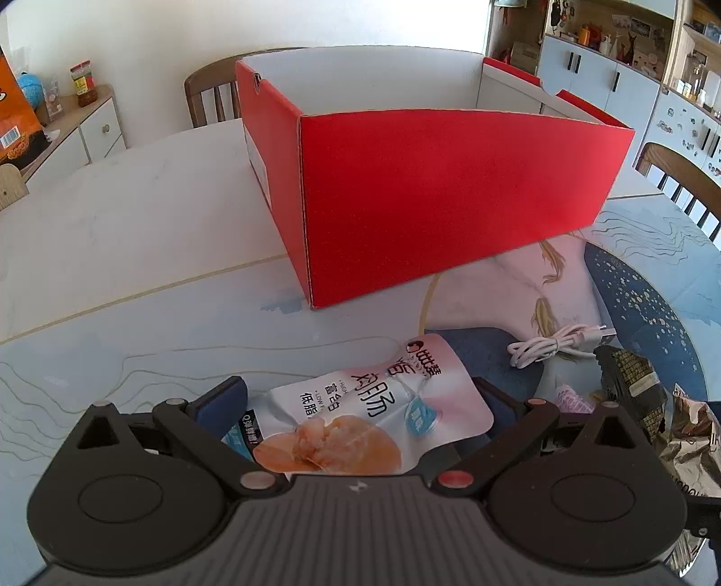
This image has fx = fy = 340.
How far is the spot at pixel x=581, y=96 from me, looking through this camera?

61.9 inches.

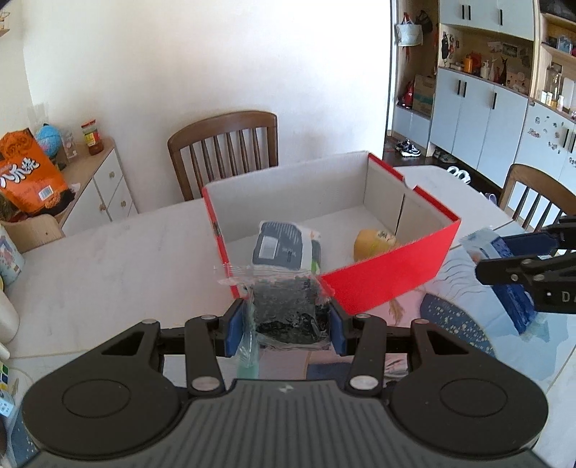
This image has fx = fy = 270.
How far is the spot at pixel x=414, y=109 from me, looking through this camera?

93.8 inches.

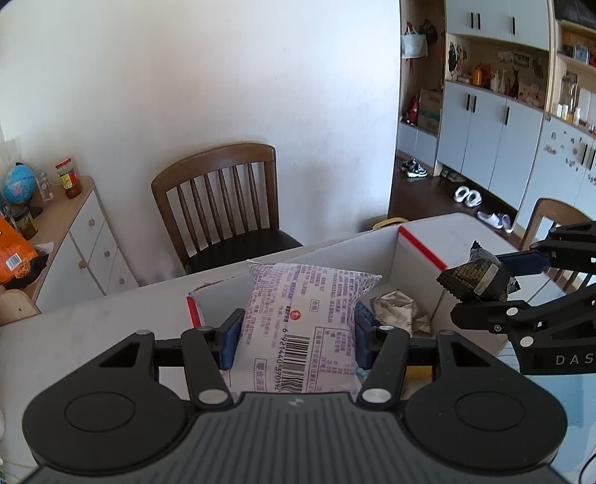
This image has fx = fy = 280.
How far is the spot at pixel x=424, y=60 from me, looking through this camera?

85.3 inches.

